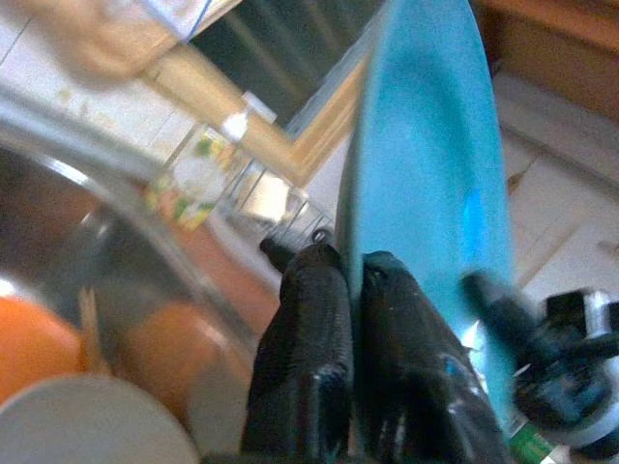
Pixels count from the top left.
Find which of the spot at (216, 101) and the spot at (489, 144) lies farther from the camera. The spot at (216, 101).
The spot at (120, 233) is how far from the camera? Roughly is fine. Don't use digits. Forty centimetres.
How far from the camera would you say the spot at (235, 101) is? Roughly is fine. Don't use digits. Sixty-three centimetres.
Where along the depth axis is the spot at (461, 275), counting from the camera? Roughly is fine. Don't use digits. Twenty-four centimetres.
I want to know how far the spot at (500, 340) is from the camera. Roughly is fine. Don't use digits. Twenty-five centimetres.
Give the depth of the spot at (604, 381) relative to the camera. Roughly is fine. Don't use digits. Twenty-five centimetres.
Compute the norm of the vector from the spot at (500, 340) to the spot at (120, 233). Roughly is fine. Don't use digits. Thirty-six centimetres.
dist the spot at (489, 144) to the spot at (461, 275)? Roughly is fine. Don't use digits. Eight centimetres.
